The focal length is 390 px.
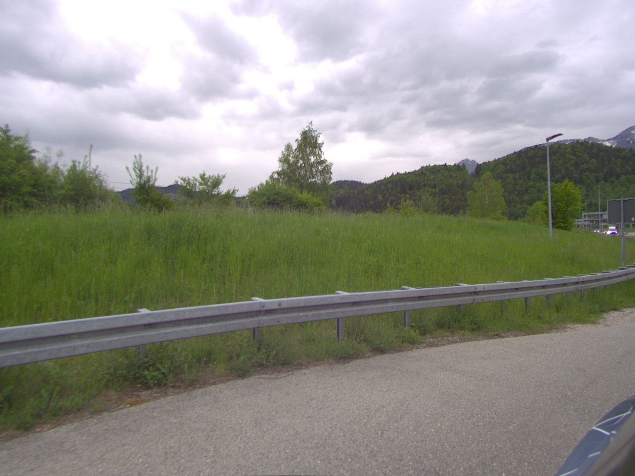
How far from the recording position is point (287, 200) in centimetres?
2217

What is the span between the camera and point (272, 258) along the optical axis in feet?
28.2

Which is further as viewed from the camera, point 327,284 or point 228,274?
point 327,284

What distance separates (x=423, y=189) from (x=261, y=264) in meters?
34.8

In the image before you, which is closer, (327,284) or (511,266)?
(327,284)

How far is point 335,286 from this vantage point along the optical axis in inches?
304

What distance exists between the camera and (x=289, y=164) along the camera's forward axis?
42.3 m

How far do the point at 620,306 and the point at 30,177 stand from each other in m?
16.3

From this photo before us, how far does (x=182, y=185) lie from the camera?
15.7m

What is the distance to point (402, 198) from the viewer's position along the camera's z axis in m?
41.4

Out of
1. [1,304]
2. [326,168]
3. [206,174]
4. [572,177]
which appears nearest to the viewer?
[1,304]

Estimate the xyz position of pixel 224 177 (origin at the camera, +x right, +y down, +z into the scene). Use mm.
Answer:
(-4087, -2544, 16964)

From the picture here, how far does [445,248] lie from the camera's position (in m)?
12.4

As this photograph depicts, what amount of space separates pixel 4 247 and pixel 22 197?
623cm

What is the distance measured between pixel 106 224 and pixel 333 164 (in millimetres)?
36798

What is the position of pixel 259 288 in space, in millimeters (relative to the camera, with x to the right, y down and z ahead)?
(-1091, 902, 7308)

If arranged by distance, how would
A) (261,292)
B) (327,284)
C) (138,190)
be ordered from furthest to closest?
(138,190)
(327,284)
(261,292)

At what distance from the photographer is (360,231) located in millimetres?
12962

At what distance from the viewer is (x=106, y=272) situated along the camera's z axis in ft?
20.8

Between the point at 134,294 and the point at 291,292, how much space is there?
263 cm

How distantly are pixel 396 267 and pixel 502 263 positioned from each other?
5007 mm

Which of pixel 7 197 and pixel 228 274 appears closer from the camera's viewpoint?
pixel 228 274

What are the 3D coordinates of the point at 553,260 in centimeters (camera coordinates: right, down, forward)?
(822, 75, 1447)
